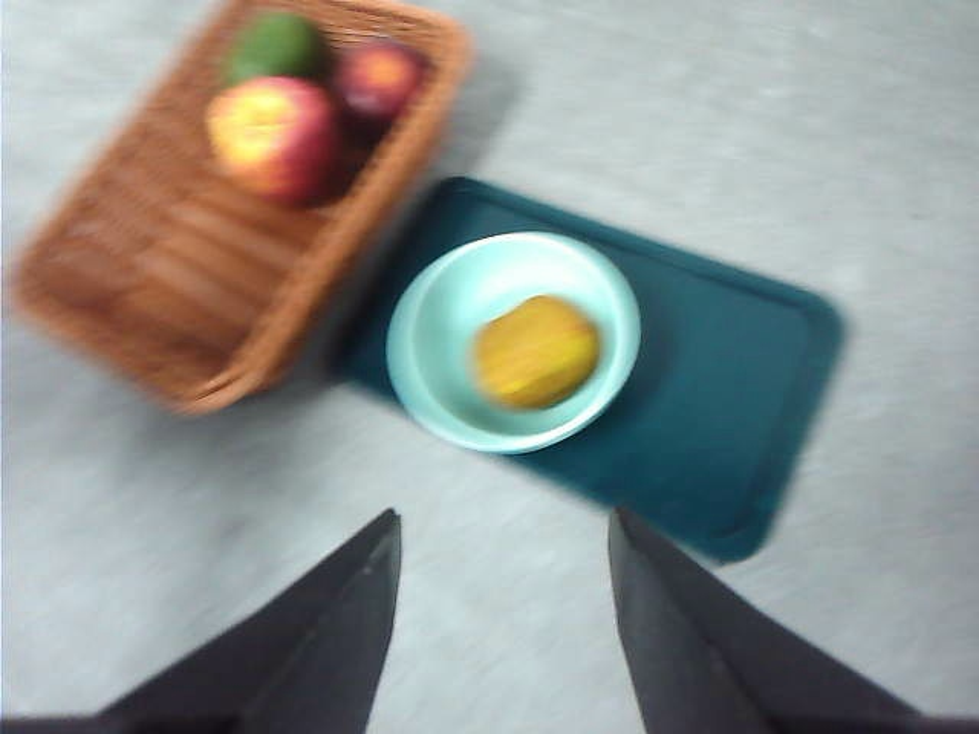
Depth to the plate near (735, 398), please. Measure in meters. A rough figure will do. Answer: 0.37
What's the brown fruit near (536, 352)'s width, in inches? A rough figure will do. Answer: 3
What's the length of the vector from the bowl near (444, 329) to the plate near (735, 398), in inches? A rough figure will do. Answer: 6
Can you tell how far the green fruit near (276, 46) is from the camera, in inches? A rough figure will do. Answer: 17
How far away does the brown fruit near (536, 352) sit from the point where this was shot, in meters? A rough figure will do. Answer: 0.35
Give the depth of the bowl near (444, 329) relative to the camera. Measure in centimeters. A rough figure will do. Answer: 38
